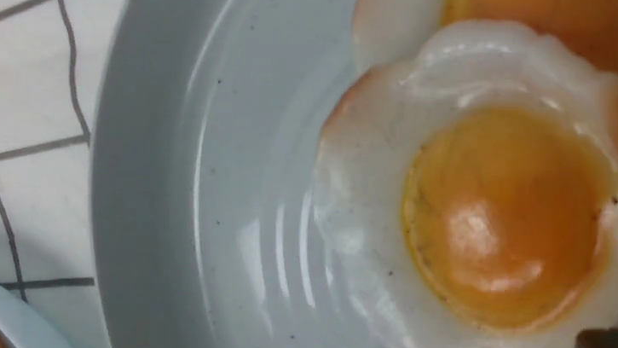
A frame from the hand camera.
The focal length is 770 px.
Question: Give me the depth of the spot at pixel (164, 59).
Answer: 0.185 meters or so.

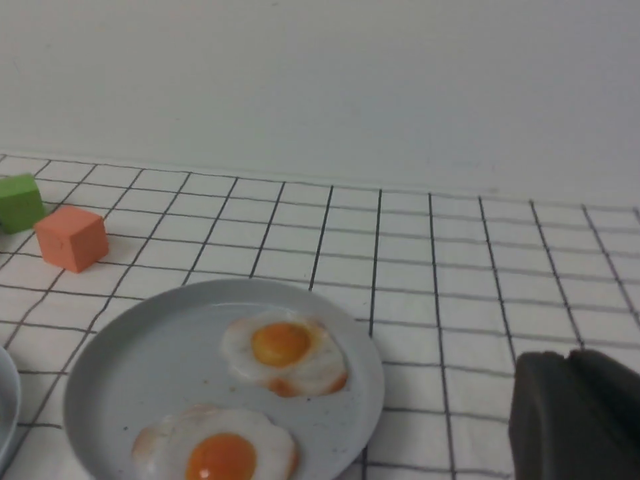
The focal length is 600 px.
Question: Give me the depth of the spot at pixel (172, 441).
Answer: 0.334 meters or so.

